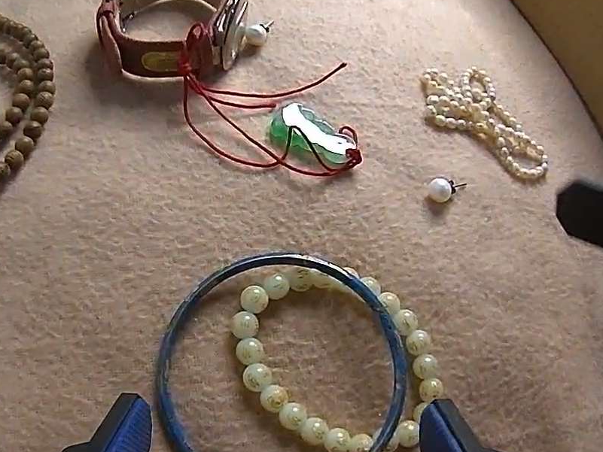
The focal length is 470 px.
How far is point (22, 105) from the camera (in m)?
0.139
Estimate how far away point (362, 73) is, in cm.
17.3
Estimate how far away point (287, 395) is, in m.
0.128
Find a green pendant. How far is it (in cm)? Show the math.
Location: (293, 126)
Endpoints: (271, 116), (347, 160)
Size in pixels = sqrt((347 - 271)**2 + (160 - 116)**2) = 88 px
Actual size ~ 3.0 cm
Distance from the camera = focal length * actual size / size in pixels = 470 * 3.0 / 88 = 16.0 cm
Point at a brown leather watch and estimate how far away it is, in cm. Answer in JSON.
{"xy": [223, 37], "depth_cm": 14.6}
